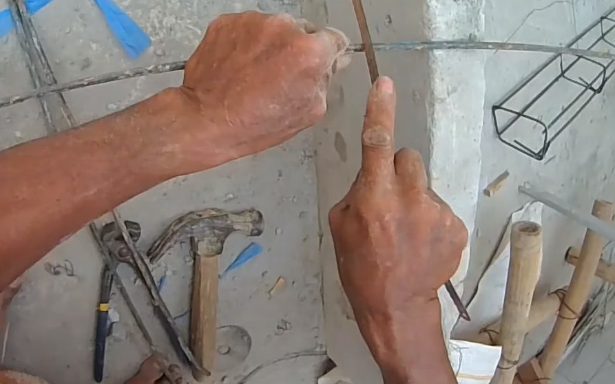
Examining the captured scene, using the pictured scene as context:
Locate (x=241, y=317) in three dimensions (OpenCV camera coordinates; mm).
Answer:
(-87, 166, 536)

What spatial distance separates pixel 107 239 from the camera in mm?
393

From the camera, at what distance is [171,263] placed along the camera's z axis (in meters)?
0.46

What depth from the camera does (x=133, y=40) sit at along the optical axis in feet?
1.17

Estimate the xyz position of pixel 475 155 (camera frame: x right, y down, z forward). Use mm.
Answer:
(155, -36, 368)

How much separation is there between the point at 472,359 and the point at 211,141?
29.28 inches

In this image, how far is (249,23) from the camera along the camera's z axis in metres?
0.23

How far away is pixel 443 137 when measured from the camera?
1.097 feet

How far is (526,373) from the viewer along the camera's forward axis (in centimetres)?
104.5

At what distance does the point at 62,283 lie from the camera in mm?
393

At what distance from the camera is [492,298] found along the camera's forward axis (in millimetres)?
894

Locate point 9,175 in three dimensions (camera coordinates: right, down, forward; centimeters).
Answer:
(-14.1, -1.2, 16.5)

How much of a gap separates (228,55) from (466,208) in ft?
0.88

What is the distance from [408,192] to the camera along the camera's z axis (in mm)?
241
